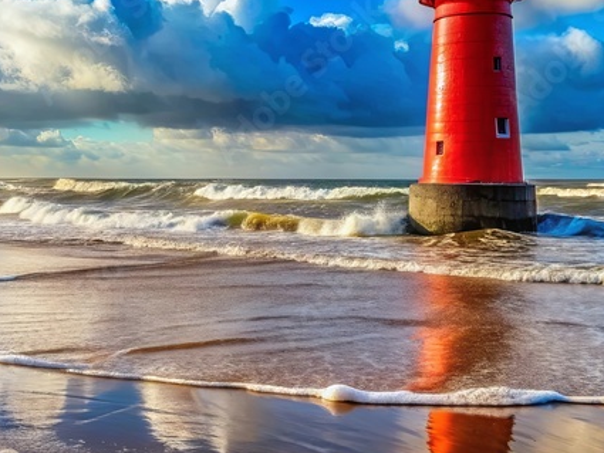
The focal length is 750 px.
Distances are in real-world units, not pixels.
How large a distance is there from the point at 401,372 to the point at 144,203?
31525 millimetres

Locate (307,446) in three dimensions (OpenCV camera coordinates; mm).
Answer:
(16, 1201, 4188)

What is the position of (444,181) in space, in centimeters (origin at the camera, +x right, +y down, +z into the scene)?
(316, -105, 1756)

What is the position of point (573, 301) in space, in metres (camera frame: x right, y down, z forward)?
(3.35, 0.93, 9.99)

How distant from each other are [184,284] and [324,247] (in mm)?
5921

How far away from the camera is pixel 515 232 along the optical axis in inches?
684

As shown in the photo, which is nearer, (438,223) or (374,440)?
(374,440)

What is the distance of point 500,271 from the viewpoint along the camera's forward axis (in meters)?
12.5

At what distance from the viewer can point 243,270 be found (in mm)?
12572

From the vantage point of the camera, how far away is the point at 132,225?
22696mm

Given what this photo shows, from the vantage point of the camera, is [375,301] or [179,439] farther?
[375,301]

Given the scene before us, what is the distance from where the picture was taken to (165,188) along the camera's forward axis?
4193cm

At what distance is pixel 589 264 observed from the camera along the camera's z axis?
13.1 metres

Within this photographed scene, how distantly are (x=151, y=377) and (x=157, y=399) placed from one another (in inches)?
22.8

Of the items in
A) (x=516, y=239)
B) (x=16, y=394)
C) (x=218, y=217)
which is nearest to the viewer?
(x=16, y=394)

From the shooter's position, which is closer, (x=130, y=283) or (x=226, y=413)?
(x=226, y=413)

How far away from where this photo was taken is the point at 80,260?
13.5 meters

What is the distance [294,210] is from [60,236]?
12651 mm

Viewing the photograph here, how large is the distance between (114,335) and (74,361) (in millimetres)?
1047

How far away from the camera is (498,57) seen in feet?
55.3

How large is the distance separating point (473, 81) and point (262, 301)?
952 cm

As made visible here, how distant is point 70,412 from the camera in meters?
4.57

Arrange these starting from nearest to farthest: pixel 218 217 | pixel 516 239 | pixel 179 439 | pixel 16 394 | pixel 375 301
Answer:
1. pixel 179 439
2. pixel 16 394
3. pixel 375 301
4. pixel 516 239
5. pixel 218 217
